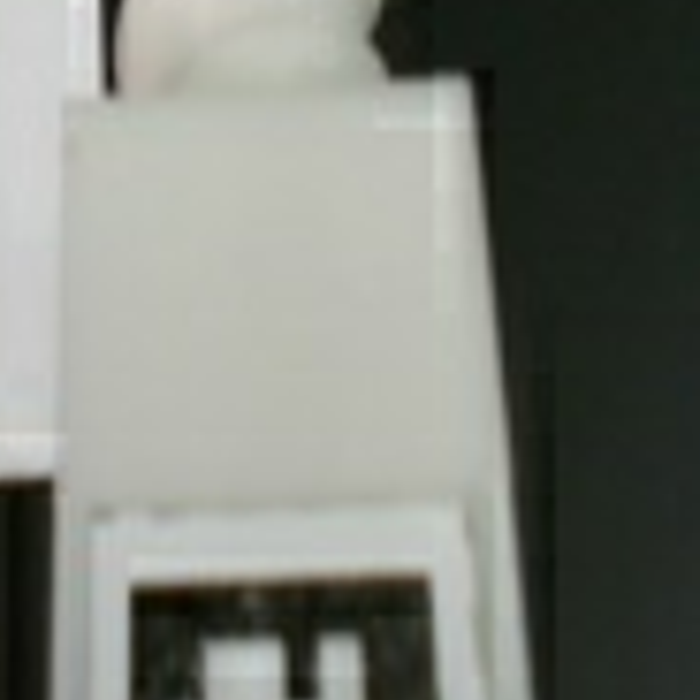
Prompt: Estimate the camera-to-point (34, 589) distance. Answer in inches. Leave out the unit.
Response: 6.4

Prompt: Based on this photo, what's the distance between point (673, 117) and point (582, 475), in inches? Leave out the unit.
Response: 1.6

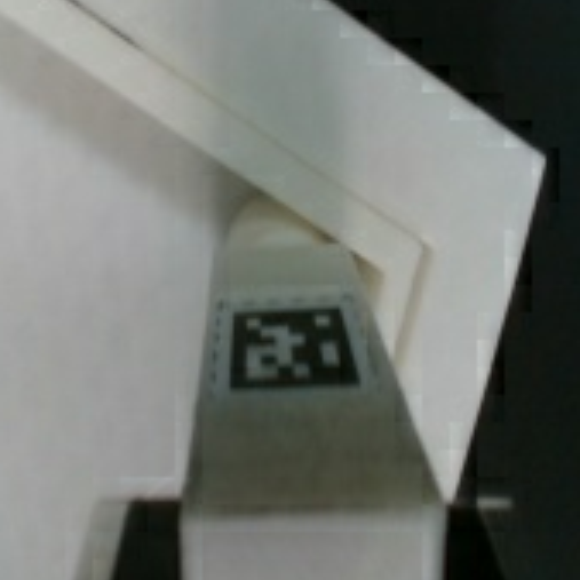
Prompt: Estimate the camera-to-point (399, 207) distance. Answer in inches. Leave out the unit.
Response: 5.0

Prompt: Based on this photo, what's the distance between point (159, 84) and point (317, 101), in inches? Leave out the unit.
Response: 1.4

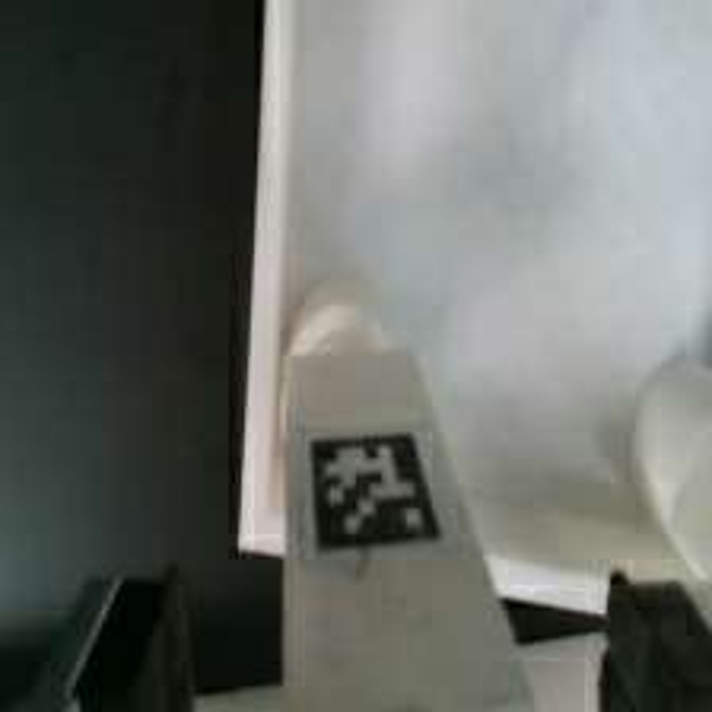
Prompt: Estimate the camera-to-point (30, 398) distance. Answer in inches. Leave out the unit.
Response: 6.0

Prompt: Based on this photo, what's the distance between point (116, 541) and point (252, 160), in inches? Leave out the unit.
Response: 3.2

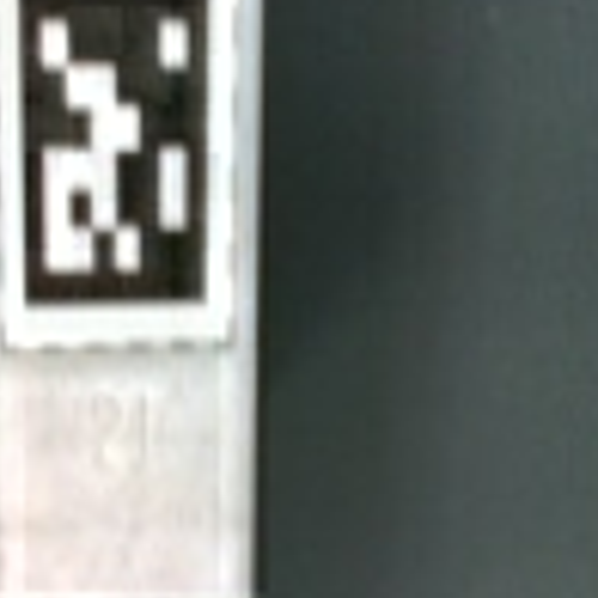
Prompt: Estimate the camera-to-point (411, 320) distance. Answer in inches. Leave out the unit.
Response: 5.6

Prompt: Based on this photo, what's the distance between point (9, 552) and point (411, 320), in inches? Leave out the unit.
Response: 2.5

